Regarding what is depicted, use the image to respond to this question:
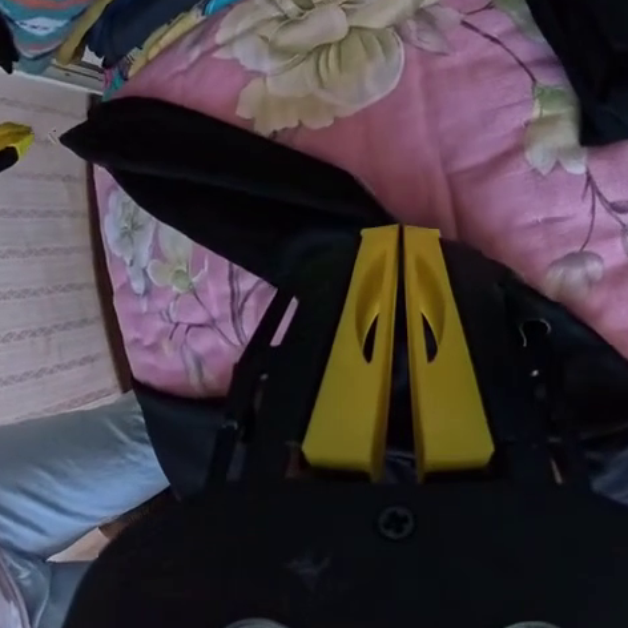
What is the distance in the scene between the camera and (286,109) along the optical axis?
0.826 feet

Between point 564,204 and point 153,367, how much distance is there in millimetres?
424

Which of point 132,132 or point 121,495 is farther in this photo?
point 121,495

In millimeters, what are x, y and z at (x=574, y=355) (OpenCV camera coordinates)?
(148, 31, 183)

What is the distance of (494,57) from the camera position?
174 millimetres

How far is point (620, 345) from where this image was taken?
0.17m

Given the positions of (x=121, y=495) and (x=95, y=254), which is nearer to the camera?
(x=121, y=495)

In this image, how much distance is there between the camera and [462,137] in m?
0.20

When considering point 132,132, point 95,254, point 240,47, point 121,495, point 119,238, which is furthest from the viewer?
point 95,254

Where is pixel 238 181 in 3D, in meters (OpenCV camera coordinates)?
(-0.058, -0.094, 0.261)

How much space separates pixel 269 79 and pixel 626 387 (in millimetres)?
332

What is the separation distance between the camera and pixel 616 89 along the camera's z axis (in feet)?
0.37

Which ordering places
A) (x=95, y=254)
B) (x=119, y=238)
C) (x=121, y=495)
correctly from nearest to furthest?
(x=119, y=238) → (x=121, y=495) → (x=95, y=254)

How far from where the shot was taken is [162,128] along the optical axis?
0.30 metres

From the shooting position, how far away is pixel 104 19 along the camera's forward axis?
321 mm

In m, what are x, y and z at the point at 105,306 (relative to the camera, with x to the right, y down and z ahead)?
(-0.922, 0.005, 1.555)

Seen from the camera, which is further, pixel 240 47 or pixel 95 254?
pixel 95 254

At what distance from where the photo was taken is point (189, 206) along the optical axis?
295 millimetres

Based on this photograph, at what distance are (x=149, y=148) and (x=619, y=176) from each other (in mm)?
368

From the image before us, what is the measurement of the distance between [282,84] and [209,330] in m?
0.22

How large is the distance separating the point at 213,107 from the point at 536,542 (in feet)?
1.11

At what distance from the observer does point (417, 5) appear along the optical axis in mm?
190
